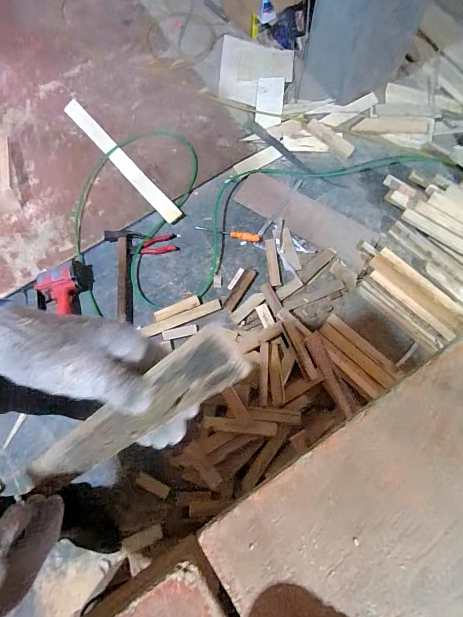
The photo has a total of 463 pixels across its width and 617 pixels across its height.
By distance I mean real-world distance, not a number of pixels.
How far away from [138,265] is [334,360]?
73.3 cm

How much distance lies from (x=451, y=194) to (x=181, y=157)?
94.5cm

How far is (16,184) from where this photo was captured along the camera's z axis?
129.7 centimetres

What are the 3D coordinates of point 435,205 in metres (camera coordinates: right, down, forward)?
(0.612, -0.310, 1.000)

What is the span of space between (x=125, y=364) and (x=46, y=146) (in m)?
1.451

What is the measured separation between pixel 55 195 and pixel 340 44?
3.892 feet

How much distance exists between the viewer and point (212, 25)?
4.587 feet

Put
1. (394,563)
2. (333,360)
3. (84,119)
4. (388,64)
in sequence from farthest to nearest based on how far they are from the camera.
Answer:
(84,119)
(388,64)
(333,360)
(394,563)

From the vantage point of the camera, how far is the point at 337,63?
1.246 metres

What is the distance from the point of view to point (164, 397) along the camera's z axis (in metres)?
0.261

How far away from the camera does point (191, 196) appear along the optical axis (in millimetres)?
1251

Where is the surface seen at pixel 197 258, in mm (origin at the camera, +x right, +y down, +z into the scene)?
(-119, -178, 1175)

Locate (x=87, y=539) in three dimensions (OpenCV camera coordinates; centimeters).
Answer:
(-41.2, 65.7, 95.8)

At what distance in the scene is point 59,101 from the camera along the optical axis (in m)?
1.382

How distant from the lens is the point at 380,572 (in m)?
0.249

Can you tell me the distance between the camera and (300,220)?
46.69 inches

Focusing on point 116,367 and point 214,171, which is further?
point 214,171

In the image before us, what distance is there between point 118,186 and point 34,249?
0.380 meters

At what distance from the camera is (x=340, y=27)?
1.157 meters

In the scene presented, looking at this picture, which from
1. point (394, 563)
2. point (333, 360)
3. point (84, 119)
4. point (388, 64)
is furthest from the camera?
point (84, 119)

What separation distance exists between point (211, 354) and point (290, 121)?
1.316 meters

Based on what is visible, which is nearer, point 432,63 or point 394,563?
point 394,563

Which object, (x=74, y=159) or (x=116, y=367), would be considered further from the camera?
(x=74, y=159)
